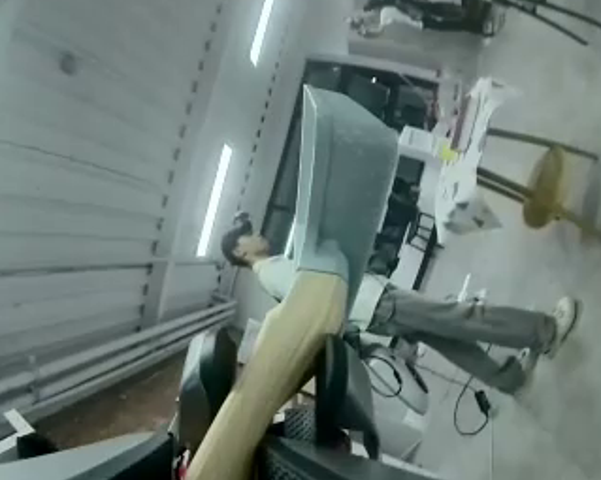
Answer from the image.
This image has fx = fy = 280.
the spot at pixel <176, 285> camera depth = 10.3ft
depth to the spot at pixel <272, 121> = 13.8ft
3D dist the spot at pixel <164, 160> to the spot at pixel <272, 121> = 6.8ft
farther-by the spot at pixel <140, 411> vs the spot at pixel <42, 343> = 0.9ft
